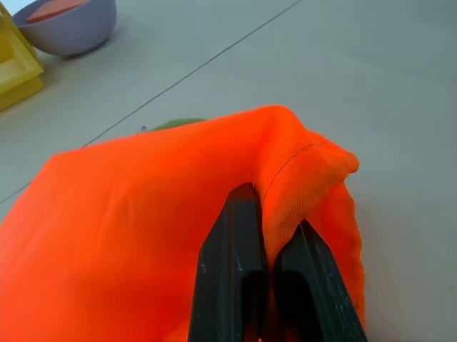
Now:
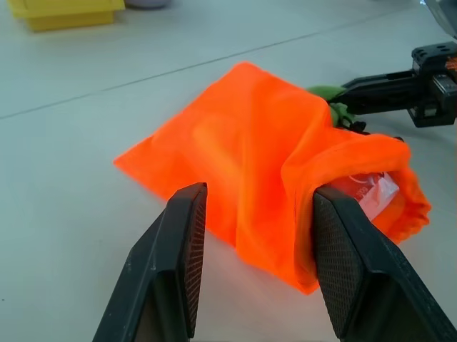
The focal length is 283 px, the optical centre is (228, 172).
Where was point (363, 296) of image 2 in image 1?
on the gripper
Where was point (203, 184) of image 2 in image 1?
on the gripper
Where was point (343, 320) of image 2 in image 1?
on the gripper
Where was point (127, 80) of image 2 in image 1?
hidden
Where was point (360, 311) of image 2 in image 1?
on the gripper
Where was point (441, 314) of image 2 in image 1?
on the gripper
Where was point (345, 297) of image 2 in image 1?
on the gripper
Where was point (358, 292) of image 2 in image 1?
on the gripper
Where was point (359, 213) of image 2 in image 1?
on the gripper
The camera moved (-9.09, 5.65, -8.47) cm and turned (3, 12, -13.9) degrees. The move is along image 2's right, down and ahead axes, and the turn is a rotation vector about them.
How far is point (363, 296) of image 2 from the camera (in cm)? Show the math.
Same point in image 1: it moves with the camera, so can't triangulate
Depth by eye ≈ 6.2 cm
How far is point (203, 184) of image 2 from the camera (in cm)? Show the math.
Same point in image 1: it moves with the camera, so can't triangulate
Depth by eye ≈ 9.9 cm
